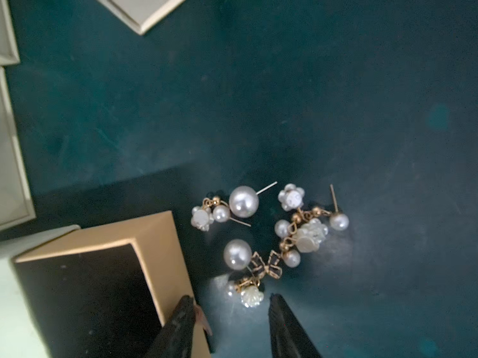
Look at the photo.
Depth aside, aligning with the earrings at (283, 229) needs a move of 2.9cm right and 2.5cm up.
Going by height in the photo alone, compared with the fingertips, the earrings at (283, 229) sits higher.
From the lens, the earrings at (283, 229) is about 10.4cm away.
